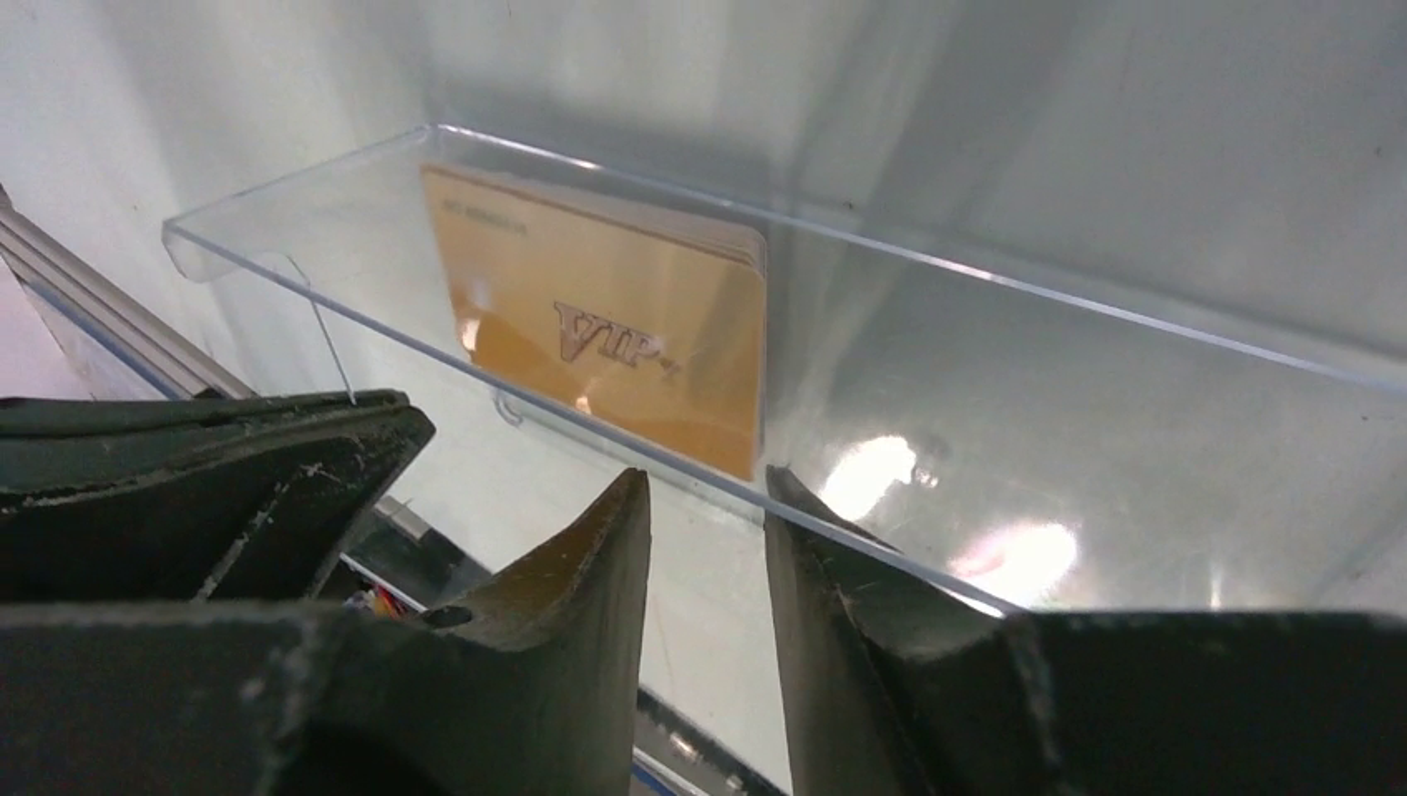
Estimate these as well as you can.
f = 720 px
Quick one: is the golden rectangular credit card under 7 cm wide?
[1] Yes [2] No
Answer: 1
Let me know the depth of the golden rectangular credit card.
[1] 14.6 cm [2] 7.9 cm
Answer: 1
